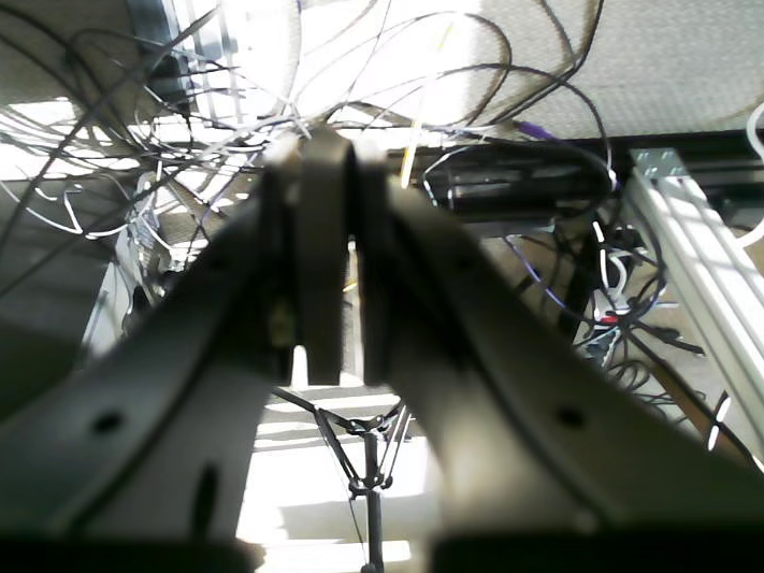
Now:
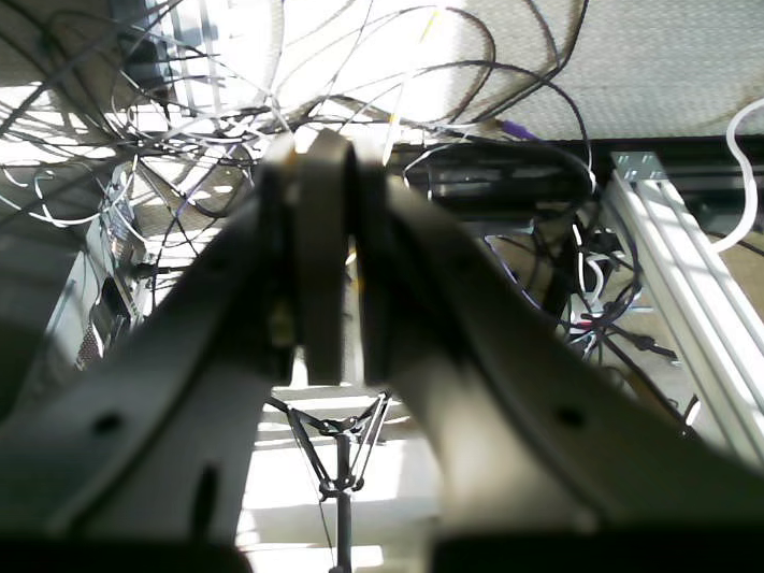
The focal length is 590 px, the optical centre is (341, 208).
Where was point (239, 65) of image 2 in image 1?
[258, 76]
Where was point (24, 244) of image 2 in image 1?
[57, 257]
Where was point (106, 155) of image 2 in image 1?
[131, 166]
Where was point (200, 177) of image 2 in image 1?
[222, 185]
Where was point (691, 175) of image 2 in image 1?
[712, 170]
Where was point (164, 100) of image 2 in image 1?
[187, 112]
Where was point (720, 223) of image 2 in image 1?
[744, 216]
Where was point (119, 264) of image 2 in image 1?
[147, 273]
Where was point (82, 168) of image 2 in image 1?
[107, 179]
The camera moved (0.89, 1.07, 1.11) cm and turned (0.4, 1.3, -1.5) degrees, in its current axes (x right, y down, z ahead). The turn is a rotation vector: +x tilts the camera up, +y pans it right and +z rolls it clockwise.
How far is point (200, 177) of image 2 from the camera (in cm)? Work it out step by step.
Same point in image 1: (222, 185)
Lens distortion: small
With the camera's turn undone = (222, 185) rotated by (-0.4, -1.3, 1.5) degrees = (209, 186)
Parallax in x = 209 − 200 = 9 px, too small to triangulate
Estimated depth ≈ 78.3 cm
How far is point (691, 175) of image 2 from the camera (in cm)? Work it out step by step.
Same point in image 1: (712, 170)
Lens distortion: small
With the camera's turn undone = (712, 170) rotated by (-0.4, -1.3, 1.5) degrees = (694, 184)
Parallax in y = 184 − 175 = 9 px, too small to triangulate
Estimated depth ≈ 73.1 cm
